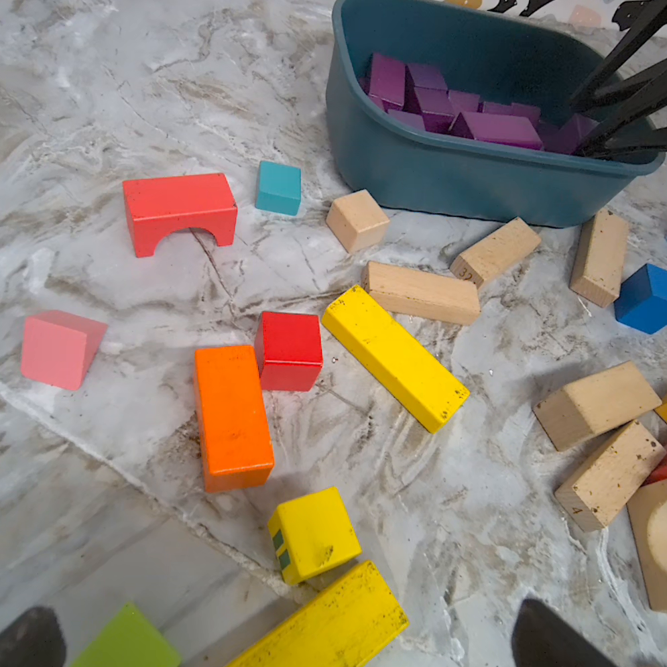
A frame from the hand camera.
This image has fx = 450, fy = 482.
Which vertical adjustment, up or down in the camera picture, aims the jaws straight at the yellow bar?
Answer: down
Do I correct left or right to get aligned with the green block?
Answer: left
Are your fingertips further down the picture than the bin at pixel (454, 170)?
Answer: yes
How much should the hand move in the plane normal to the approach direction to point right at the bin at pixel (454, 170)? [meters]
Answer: 0.108 metres right, 0.062 metres up
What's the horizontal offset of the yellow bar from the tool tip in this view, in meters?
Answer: 0.004 metres right
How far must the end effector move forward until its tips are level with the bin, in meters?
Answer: approx. 0.254 metres
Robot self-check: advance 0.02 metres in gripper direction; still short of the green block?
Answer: yes
